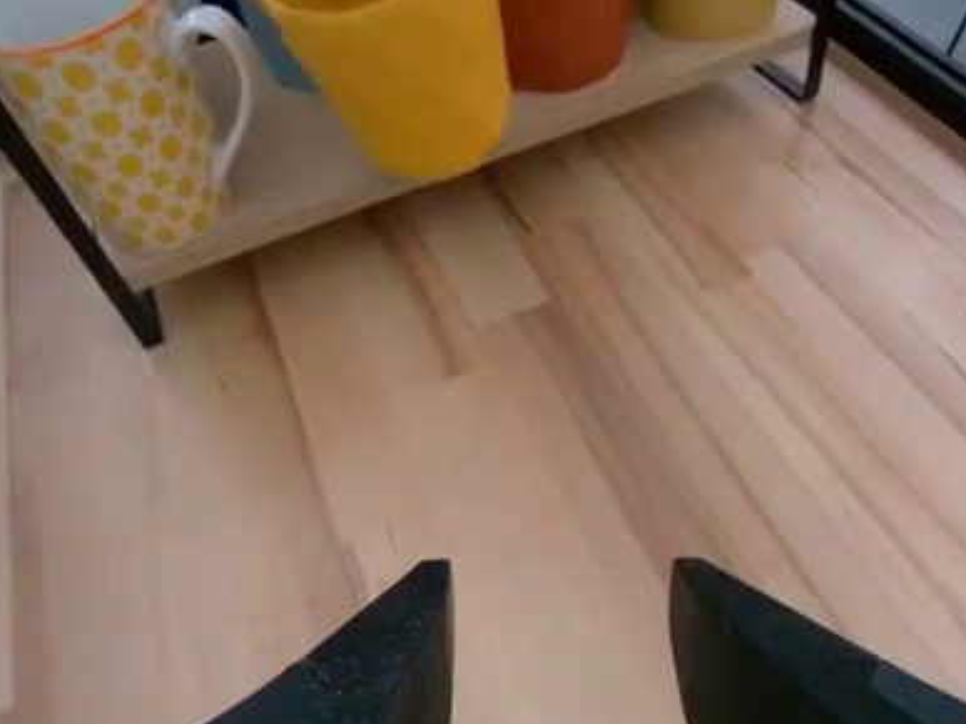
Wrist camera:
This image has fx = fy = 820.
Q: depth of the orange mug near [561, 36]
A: 40.6 cm
